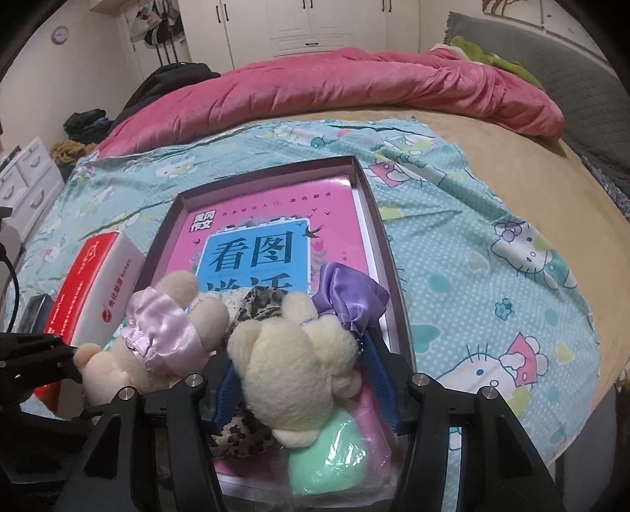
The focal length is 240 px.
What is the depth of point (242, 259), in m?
0.221
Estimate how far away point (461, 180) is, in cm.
26.2
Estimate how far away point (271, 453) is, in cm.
10.3
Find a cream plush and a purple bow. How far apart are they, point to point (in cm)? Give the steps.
Cream plush: pixel (294, 361), depth: about 9.1 cm
Purple bow: pixel (349, 294), depth: about 12.1 cm
Offset across the image: about 3.5 cm
Depth offset = 12.1 - 9.1 = 3.0 cm
Total distance = sqrt(offset across the image^2 + depth offset^2) = sqrt(3.5^2 + 3.0^2) = 4.6 cm
